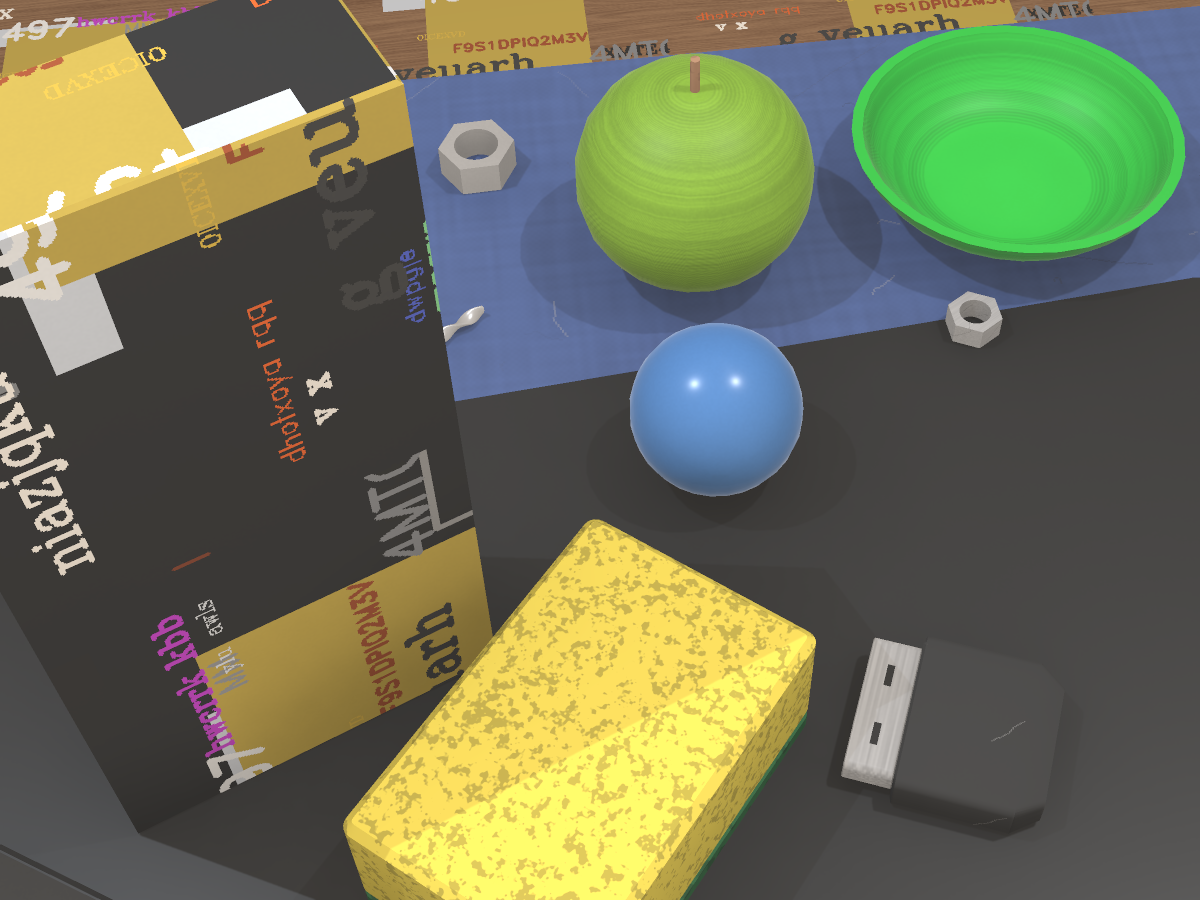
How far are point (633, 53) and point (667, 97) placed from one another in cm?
105.1

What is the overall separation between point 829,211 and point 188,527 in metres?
0.242

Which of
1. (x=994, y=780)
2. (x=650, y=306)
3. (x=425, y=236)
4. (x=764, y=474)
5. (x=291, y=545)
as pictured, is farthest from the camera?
(x=650, y=306)

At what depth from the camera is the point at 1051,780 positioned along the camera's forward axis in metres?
0.397

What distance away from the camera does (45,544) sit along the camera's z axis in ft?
1.023

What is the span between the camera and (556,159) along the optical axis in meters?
0.522

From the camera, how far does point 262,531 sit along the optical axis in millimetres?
340

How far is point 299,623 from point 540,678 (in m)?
0.052

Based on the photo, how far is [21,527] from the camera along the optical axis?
306 mm

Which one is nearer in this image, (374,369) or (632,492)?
(374,369)

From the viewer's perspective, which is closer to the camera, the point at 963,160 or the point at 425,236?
the point at 425,236

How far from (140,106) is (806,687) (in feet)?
0.637

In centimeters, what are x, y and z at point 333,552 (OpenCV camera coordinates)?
(-5.4, 2.1, 35.7)

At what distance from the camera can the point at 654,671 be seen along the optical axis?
37.3 cm

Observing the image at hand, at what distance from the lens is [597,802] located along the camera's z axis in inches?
13.99

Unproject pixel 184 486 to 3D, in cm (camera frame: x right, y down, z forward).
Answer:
(-7.5, 0.7, 31.9)

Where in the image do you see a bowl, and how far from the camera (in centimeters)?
[1017, 142], 51.4 centimeters

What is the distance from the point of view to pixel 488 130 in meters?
0.516
